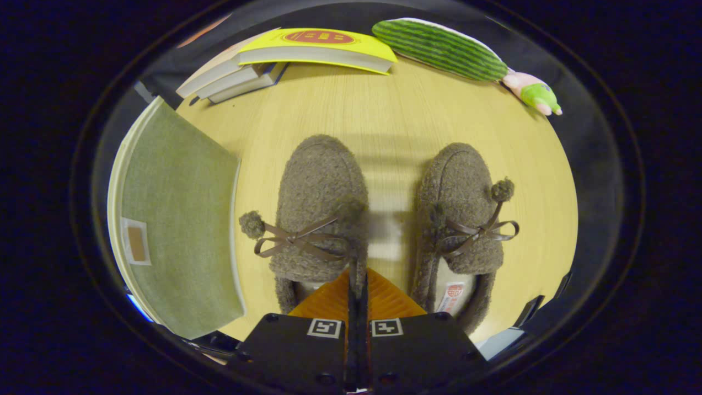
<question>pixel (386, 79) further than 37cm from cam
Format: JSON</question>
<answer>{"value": false}</answer>
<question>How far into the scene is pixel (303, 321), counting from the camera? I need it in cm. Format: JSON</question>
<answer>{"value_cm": 6.1}</answer>
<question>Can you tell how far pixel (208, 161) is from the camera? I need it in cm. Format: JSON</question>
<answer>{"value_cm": 15.4}</answer>
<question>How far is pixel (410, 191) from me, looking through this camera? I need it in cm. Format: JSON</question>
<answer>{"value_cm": 18.9}</answer>
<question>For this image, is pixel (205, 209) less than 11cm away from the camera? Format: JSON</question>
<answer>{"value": false}</answer>
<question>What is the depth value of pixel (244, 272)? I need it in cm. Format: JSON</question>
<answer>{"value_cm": 18.8}</answer>
